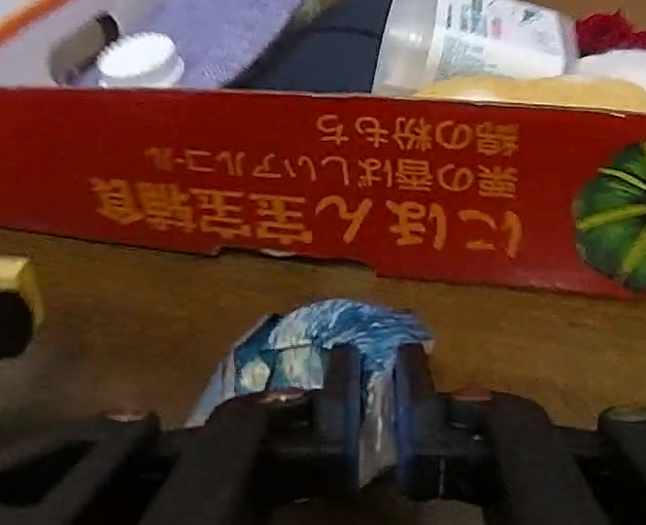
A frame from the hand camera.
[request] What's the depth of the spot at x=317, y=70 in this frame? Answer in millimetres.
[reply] 322 mm
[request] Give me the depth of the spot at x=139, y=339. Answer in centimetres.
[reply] 23.3 cm
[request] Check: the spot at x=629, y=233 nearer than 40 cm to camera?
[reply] yes
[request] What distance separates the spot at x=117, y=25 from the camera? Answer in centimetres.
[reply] 38.0 cm
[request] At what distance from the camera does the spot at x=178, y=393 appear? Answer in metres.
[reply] 0.213 m
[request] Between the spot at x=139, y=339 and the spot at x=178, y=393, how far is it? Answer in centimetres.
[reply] 3.0 cm
